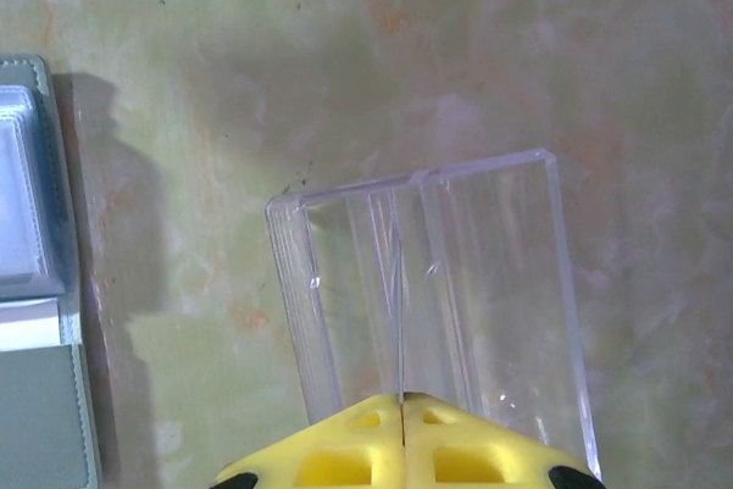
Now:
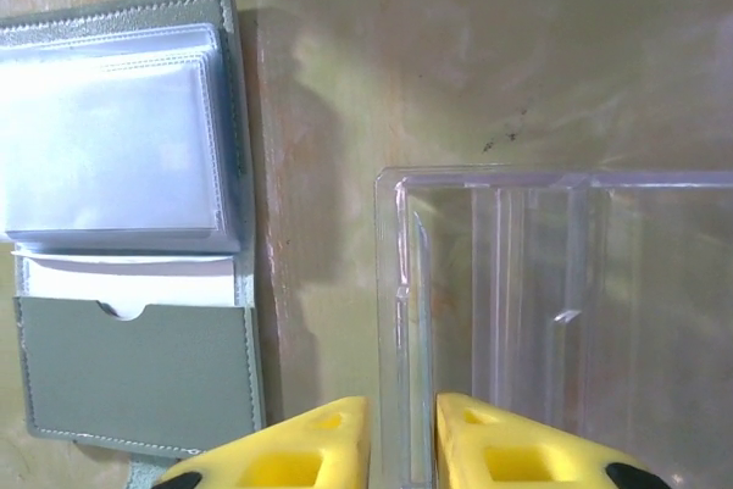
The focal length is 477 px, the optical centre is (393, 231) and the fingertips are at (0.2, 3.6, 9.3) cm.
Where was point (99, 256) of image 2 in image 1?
out of view
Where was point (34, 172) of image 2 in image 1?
out of view
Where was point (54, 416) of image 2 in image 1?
out of view
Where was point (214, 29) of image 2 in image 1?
[27, 91]
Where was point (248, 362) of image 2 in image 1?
[77, 396]
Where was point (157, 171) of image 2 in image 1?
out of view
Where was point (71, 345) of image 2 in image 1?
out of view
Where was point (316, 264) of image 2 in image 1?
[143, 296]
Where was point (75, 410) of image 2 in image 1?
out of view
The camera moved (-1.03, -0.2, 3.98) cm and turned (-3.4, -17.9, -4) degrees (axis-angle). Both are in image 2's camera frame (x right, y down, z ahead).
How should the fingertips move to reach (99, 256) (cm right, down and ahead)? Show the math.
Match in image 1: out of view, so can't triangulate
Depth ~ 16.7 cm
Right of the camera = (x - centre x) * depth / focal length = (99 - 393) * 16.7 / 477 = -10.3 cm
Down from the camera = (y - centre y) * depth / focal length = (256 - 231) * 16.7 / 477 = 0.9 cm
Offset = (right, down, depth) - fingertips = (-10.3, 0.9, 16.7) - (0.2, 3.6, 9.3) = (-10.5, -2.7, 7.4) cm
Is that point where the fingertips would close? no
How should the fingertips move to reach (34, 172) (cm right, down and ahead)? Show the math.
Match in image 1: out of view, so can't triangulate
Depth ~ 16.3 cm
Right of the camera ~ -12.5 cm
Down from the camera ~ -2.0 cm
Offset = (right, down, depth) - fingertips = (-12.5, -2.0, 16.3) - (0.2, 3.6, 9.3) = (-12.7, -5.6, 7.0) cm
Is that point where the fingertips would close? no
